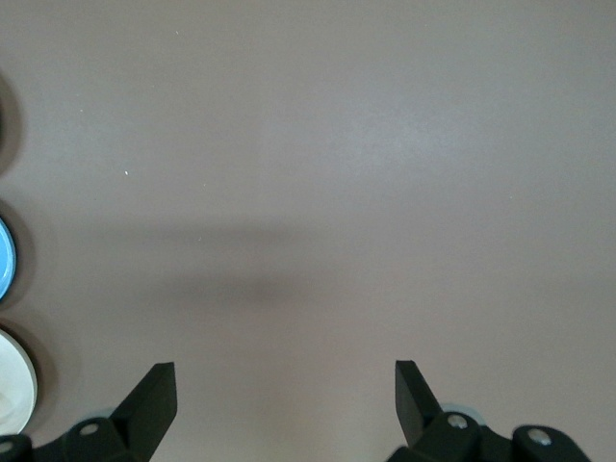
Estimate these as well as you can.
From this vantage point, how far off is pixel 349,104? About 518 millimeters.
Need depth of pixel 423,154 from the camera. About 524 millimeters.
Looking at this photo, what's the depth of pixel 88,298? About 578 millimeters.
